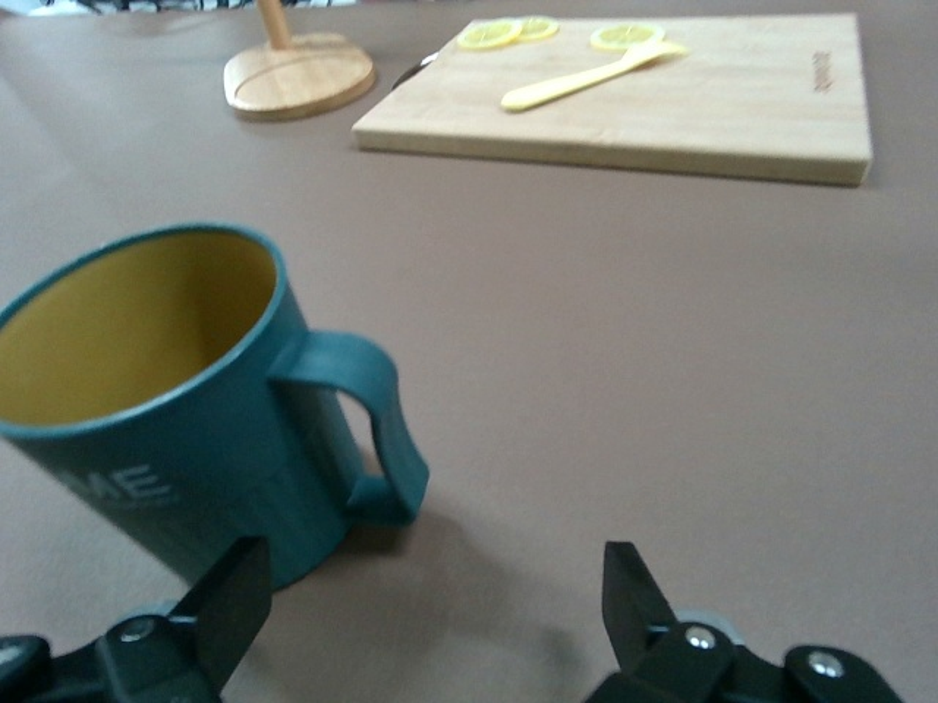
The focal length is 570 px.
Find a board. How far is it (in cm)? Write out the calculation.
Position in the image: (629, 95)
Edges: (381, 99), (866, 99)
Size in pixels = 866 - 381 = 485 px
Real size ≈ 33.1 cm
Distance = focal length × real size / size in pixels = 570 × 33.1 / 485 = 38.9 cm
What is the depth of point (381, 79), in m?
0.52
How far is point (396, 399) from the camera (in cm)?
15.5
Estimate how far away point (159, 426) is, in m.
0.12
